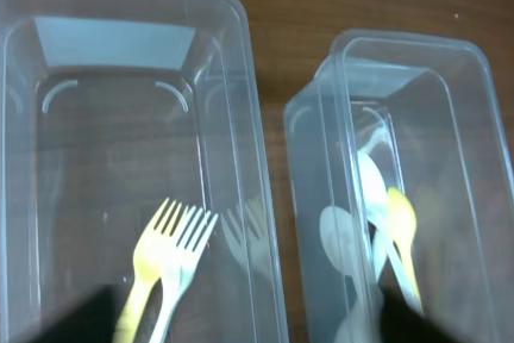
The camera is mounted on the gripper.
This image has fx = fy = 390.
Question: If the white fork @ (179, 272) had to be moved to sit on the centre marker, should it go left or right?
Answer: right

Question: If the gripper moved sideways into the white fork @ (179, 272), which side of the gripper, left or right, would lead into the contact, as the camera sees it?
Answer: left

